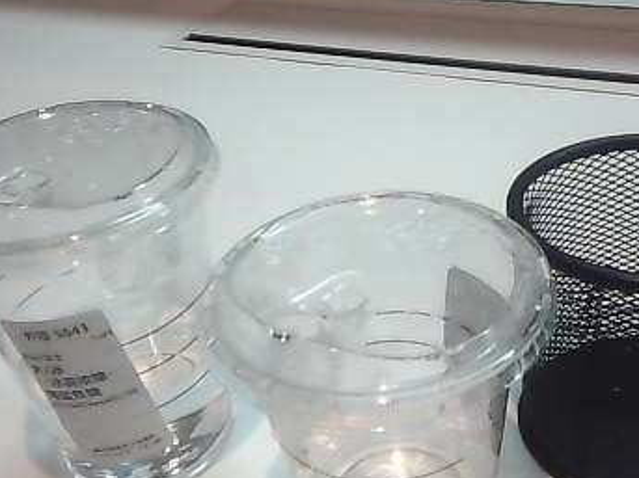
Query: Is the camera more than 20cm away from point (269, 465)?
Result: Yes.
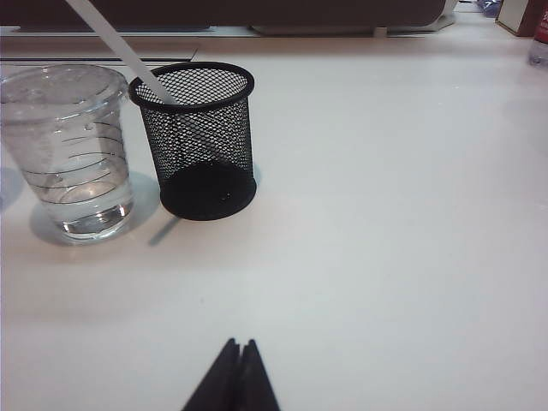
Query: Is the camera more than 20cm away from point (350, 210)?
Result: Yes.
